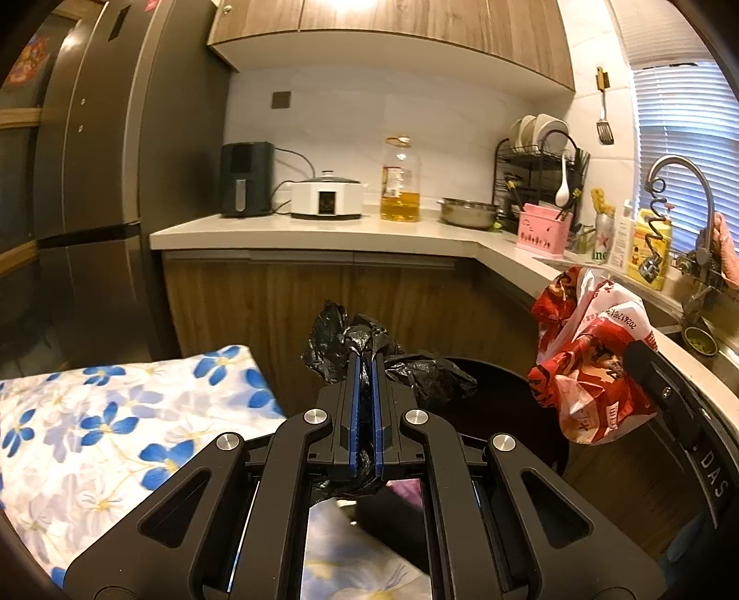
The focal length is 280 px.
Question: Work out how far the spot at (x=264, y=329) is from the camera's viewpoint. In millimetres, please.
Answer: 817

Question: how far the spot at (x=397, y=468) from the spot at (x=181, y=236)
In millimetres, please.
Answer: 854

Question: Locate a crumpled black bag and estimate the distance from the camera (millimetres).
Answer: (x=351, y=339), 131 millimeters

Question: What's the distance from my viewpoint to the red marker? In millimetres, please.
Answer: No red marker visible.

